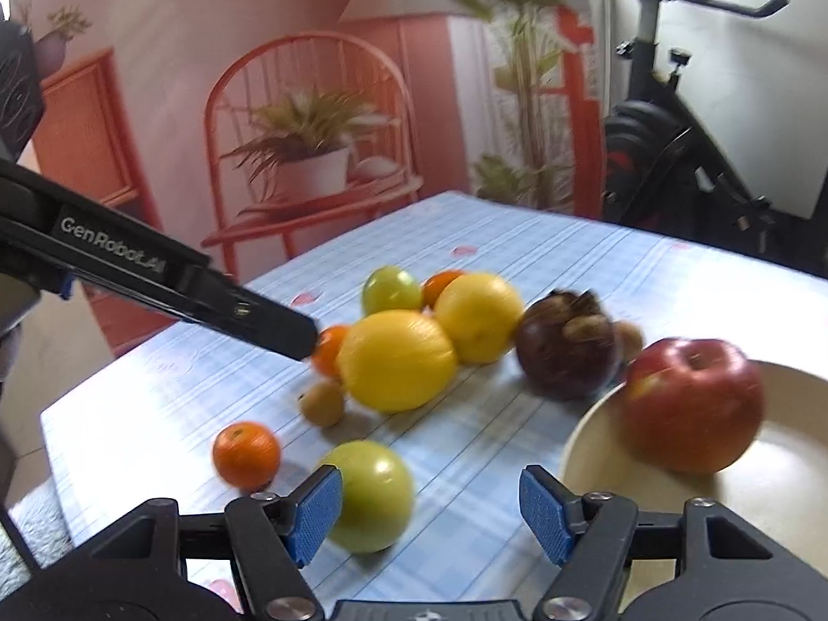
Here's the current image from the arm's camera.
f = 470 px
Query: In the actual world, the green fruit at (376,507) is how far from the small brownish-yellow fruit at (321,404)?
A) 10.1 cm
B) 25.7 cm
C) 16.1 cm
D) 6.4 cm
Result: A) 10.1 cm
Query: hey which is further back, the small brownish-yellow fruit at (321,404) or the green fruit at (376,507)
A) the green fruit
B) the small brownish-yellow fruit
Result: B) the small brownish-yellow fruit
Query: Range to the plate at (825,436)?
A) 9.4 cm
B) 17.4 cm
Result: B) 17.4 cm
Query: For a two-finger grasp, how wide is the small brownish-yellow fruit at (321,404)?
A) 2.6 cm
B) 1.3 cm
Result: A) 2.6 cm
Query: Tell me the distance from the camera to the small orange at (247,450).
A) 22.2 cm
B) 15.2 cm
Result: A) 22.2 cm
